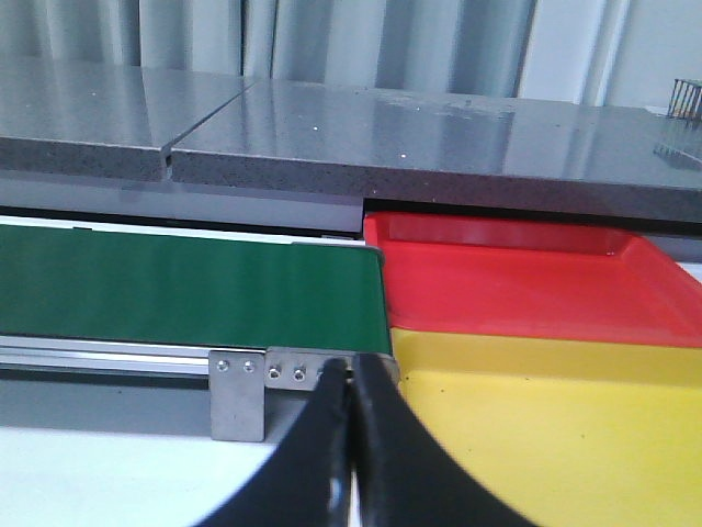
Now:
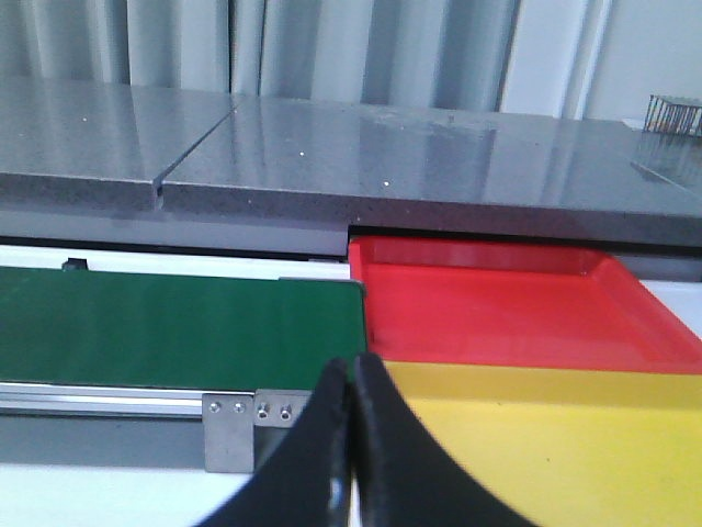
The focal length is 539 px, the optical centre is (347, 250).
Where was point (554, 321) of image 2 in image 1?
[580, 298]
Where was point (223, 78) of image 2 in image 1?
[234, 63]
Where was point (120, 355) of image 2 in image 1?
[122, 311]
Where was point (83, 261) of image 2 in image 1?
[89, 230]
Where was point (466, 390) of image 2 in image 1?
[490, 362]
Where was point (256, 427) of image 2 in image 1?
[267, 389]
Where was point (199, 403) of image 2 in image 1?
[205, 361]
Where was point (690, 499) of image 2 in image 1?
out of view
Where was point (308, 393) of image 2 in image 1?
[324, 353]
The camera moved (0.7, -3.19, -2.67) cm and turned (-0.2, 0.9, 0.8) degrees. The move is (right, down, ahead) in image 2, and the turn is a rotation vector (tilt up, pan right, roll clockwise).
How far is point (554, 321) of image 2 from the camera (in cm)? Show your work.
In image 1: (580, 298)
Lens distortion: small
Without the rotation = (580, 298) rotated by (0.2, -0.9, -0.8) degrees = (571, 293)
Shift in y = 293 - 321 = -28 px
Pixels from centre = 293 - 250 = 43 px
Depth = (focal length * move down - pixels from centre * move ahead) / shift = (539 * (-3.19) - 43 * (-2.67)) / (-28) = (-1719.41 - (-114.81)) / (-28) = -1604.6 / (-28) = 57.3 cm
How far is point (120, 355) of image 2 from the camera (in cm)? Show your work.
In image 1: (122, 311)
Lens distortion: small
Without the rotation = (122, 311) rotated by (0.2, -0.9, -0.8) degrees = (113, 313)
Shift in y = 313 - 355 = -42 px
Pixels from centre = 313 - 250 = 63 px
Depth = (focal length * move down - pixels from centre * move ahead) / shift = (539 * (-3.19) - 63 * (-2.67)) / (-42) = (-1719.41 - (-168.21)) / (-42) = -1551.2 / (-42) = 36.9 cm
